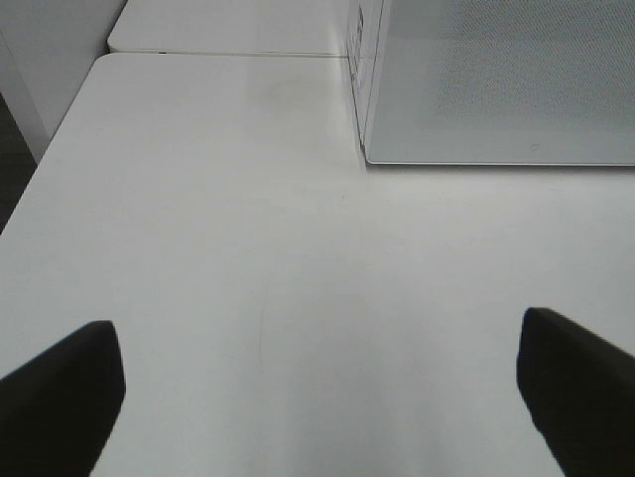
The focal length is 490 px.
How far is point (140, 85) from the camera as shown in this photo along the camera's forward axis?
645 mm

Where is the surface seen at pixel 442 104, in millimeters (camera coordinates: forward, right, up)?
(481, 124, 109)

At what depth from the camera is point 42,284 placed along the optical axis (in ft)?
1.410

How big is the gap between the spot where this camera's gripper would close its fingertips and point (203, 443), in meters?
0.268

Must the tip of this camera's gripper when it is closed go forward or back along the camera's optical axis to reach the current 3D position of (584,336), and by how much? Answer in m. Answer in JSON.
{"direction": "back", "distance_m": 0.019}

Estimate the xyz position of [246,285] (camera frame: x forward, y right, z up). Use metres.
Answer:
(0.436, -0.062, -0.061)

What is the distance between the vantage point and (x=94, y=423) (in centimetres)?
10.7

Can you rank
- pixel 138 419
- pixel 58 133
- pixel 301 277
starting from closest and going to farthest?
pixel 138 419 < pixel 301 277 < pixel 58 133

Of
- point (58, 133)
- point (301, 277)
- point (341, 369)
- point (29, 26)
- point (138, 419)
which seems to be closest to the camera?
point (138, 419)

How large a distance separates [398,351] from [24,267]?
33.6cm

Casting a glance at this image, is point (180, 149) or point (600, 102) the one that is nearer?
point (600, 102)

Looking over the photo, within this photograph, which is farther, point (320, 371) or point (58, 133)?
point (58, 133)

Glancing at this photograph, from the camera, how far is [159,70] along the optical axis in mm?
673

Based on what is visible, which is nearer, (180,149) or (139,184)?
(139,184)

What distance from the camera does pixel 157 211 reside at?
495 mm

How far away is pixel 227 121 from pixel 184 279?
236mm

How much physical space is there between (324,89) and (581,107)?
0.307m

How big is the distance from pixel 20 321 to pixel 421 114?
40.2 centimetres

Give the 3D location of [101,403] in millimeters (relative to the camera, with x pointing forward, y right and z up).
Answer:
(110, -47, -41)

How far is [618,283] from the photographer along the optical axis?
1.483ft

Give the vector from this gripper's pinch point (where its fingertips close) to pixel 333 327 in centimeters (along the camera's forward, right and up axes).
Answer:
(29.0, 1.5, -6.1)

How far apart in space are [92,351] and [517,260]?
432 mm

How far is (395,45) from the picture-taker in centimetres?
43.0

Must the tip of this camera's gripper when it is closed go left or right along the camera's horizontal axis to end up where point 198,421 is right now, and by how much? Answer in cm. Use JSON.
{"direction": "left", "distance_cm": 8.4}

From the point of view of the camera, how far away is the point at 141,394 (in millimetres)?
367

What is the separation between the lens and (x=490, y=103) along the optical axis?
0.481 meters

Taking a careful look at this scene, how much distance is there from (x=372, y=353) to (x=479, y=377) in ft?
0.277
